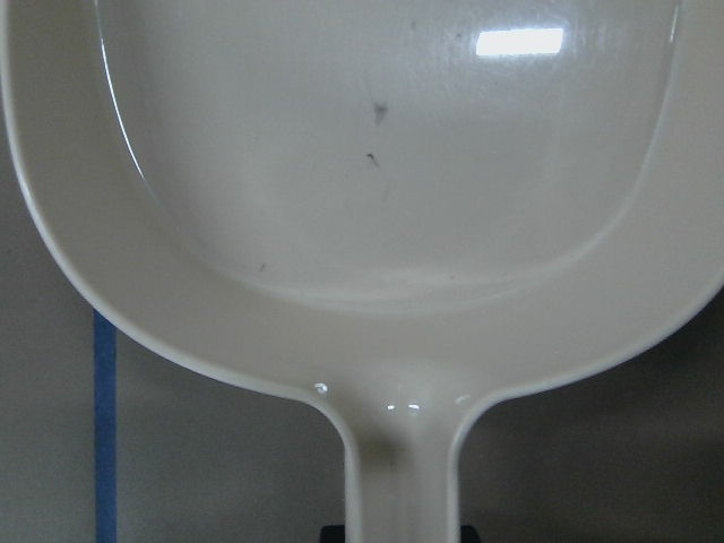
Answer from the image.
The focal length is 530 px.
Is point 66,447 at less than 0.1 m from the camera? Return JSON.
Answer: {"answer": false}
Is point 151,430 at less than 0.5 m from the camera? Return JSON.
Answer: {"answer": true}
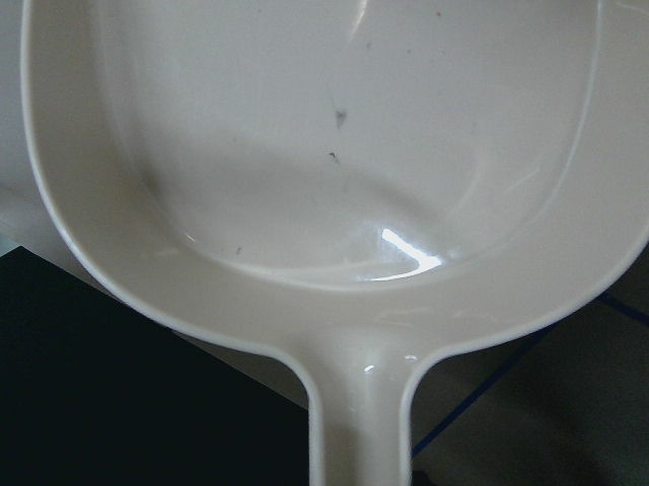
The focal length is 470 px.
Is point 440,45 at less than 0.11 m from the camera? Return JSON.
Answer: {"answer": false}
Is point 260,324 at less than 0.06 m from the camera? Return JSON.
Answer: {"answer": false}
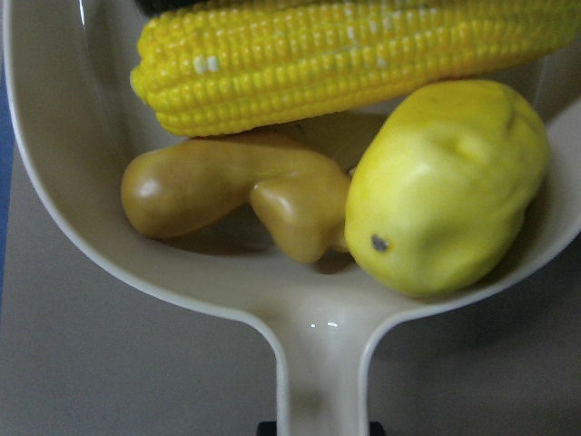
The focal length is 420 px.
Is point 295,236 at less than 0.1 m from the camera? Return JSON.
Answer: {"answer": false}
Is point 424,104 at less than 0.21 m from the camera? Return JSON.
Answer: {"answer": true}
